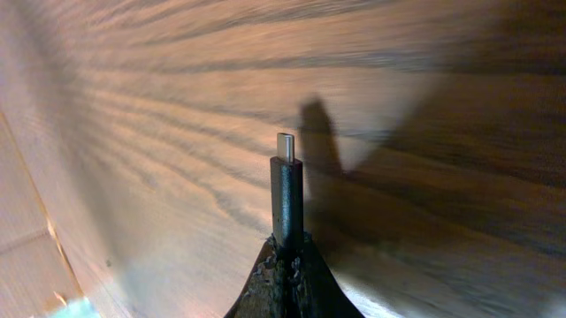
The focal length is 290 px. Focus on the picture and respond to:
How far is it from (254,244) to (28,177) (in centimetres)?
78.2

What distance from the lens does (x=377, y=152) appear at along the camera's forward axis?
0.220 ft

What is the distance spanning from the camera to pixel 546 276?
5.3 centimetres

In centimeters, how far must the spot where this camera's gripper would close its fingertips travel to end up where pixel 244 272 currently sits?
4.2

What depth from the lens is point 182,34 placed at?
10.1 cm

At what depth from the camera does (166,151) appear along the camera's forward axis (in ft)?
0.463

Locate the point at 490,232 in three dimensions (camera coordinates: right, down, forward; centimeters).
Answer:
(4.2, 1.5, 5.7)

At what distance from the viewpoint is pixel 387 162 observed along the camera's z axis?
2.62 inches

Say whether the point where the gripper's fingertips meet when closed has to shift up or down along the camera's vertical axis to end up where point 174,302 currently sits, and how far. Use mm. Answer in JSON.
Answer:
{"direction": "down", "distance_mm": 77}

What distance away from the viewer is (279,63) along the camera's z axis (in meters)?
0.077

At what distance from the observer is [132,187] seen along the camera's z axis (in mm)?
196

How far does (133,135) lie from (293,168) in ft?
0.414

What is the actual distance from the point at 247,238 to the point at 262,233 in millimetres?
12

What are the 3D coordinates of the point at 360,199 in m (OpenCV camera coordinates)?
(0.021, 0.011, 0.075)

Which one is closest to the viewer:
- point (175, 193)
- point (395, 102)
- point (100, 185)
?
point (395, 102)

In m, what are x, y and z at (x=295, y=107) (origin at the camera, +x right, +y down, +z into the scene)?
(0.004, -0.014, 0.078)

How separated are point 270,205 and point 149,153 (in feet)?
0.297

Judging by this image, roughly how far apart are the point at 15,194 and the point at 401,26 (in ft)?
2.830

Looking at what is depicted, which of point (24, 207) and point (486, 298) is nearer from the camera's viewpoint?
point (486, 298)

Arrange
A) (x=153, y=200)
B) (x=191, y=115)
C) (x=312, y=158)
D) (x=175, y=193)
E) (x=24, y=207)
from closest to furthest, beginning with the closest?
(x=312, y=158), (x=191, y=115), (x=175, y=193), (x=153, y=200), (x=24, y=207)

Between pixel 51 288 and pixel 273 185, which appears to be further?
pixel 51 288

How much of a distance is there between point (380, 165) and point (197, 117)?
7.4 centimetres

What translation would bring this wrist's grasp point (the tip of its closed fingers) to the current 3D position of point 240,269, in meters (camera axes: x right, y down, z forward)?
(-0.018, 0.017, 0.037)

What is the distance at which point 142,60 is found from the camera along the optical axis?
127mm

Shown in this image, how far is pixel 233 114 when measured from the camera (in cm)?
9.7

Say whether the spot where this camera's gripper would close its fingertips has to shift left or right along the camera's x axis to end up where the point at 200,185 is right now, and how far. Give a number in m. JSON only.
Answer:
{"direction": "left", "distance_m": 0.036}

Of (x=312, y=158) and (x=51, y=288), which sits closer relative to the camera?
(x=312, y=158)
